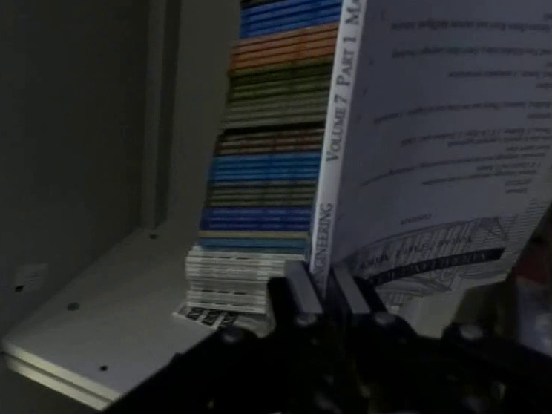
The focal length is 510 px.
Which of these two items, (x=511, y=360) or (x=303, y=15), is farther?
(x=303, y=15)

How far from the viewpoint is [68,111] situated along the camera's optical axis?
53.3 centimetres

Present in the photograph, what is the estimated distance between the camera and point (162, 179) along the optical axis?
0.75 metres

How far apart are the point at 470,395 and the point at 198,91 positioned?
657mm

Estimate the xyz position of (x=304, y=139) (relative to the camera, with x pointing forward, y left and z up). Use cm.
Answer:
(49.3, -2.6, 6.4)

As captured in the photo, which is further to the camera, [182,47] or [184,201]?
[184,201]

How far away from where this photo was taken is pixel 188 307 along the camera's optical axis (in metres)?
0.61

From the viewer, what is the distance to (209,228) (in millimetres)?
547

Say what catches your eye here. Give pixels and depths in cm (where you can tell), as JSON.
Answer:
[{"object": "thin white book", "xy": [442, 107]}, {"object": "grey upright panel", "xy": [49, 107], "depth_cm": 50.2}]

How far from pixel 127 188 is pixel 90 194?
3.38 inches

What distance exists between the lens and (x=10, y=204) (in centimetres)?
48.3

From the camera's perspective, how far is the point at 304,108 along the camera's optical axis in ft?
1.59

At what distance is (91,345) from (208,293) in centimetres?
14.5

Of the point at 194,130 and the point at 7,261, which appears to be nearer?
the point at 7,261

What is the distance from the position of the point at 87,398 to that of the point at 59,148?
27.0 cm

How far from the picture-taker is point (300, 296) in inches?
5.38

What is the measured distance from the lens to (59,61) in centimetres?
49.9

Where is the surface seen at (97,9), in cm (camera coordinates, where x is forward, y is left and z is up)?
(53.6, 19.2, 21.3)
